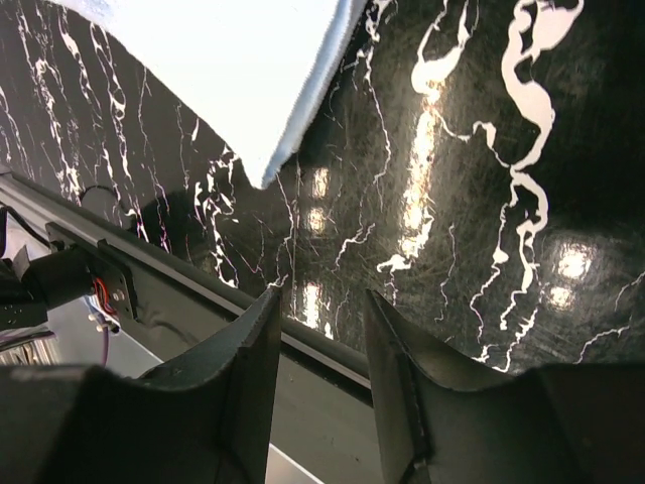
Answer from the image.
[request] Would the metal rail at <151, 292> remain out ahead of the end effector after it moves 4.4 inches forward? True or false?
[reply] true
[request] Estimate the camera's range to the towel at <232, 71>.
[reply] Close to 9.4 inches.
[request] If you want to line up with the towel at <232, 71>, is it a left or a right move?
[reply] Left.
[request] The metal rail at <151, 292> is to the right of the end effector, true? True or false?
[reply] false
